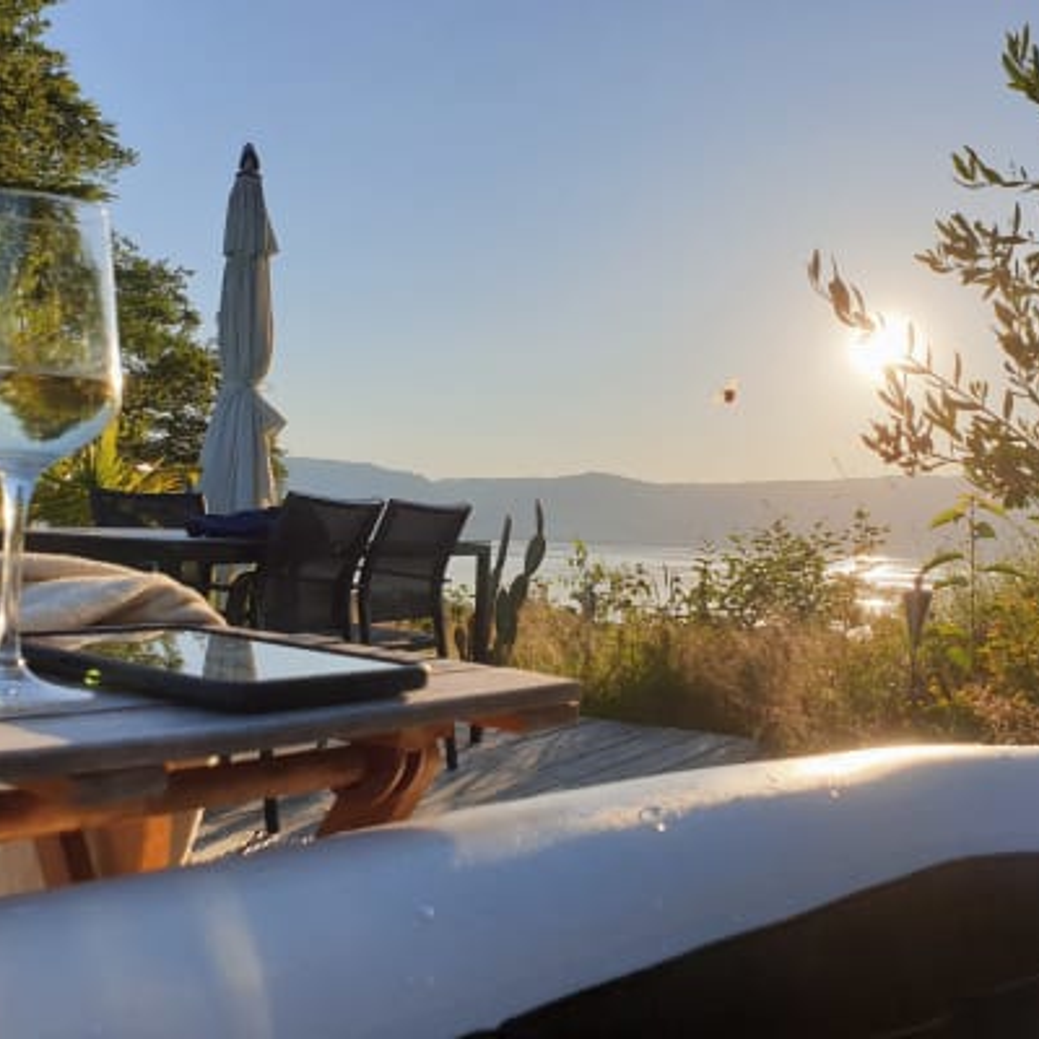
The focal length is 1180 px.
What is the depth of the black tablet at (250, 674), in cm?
89.4
